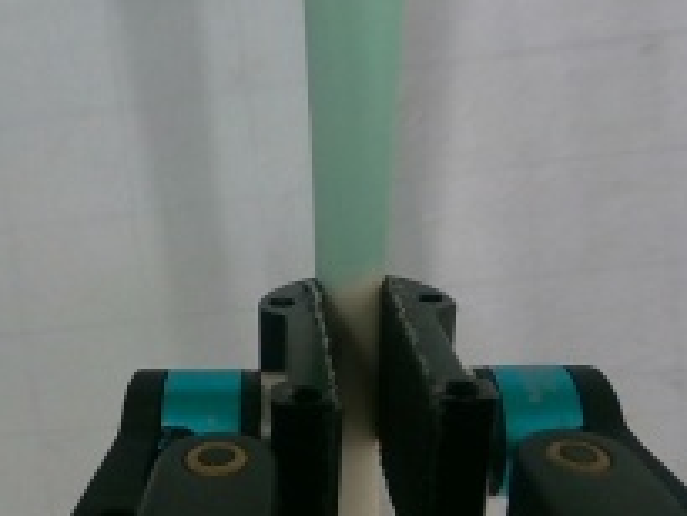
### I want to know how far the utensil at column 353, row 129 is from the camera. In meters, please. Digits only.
0.097

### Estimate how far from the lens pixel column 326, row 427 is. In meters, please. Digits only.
0.075

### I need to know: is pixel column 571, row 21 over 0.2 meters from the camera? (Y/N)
N

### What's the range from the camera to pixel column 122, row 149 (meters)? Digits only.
0.133

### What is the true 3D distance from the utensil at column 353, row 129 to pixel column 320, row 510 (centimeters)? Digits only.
4.9

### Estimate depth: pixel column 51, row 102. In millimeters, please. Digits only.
133

